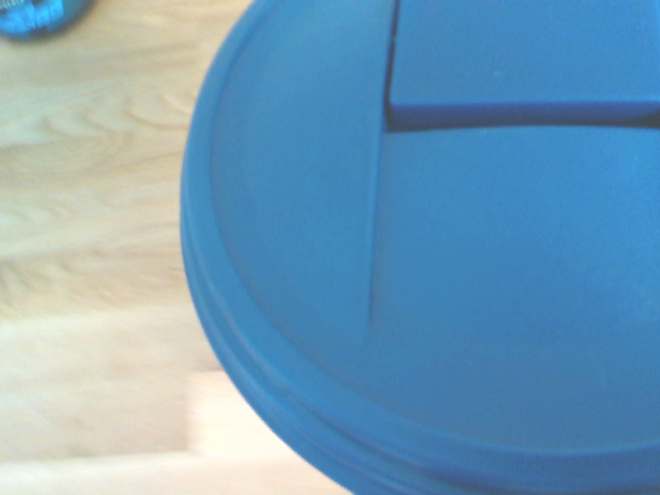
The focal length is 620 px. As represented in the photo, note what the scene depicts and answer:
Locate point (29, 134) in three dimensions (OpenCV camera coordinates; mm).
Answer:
(-253, -90, 528)

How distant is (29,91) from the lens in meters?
0.545

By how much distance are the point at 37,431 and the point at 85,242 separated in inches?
5.48

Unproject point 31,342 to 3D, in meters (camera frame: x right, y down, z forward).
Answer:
(-0.218, 0.074, 0.458)

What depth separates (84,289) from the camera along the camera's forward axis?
1.534ft

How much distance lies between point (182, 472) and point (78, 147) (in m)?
0.274

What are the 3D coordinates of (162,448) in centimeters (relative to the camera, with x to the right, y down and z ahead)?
(-11.1, 13.5, 41.2)

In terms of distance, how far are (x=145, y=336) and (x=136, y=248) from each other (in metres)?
0.071

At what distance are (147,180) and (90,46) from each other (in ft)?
0.499

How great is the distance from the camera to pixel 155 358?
436mm

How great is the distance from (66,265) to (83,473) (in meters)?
0.153

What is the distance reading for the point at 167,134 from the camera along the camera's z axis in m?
0.504

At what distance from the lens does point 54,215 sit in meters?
0.496

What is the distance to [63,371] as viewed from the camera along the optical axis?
1.461ft

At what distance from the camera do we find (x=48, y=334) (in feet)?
1.503

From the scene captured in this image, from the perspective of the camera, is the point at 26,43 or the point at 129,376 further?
the point at 26,43

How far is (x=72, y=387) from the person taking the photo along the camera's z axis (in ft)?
1.442

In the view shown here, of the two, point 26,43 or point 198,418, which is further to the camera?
point 26,43

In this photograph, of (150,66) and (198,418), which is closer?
(198,418)

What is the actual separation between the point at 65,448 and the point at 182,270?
141mm

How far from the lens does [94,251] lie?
1.568 feet
